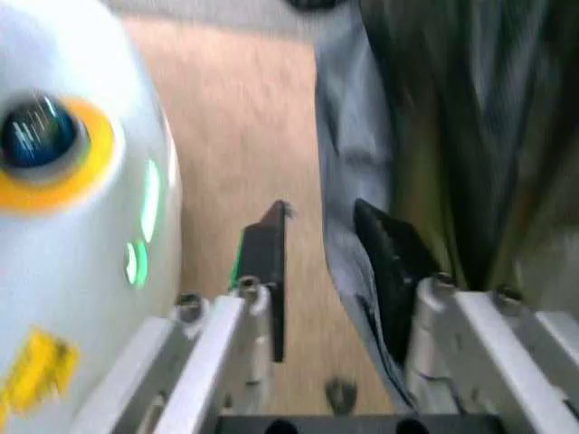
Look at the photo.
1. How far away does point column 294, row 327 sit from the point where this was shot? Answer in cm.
40.4 cm
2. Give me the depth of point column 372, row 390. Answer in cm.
36.9 cm
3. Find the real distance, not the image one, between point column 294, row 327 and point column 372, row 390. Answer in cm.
11.5 cm
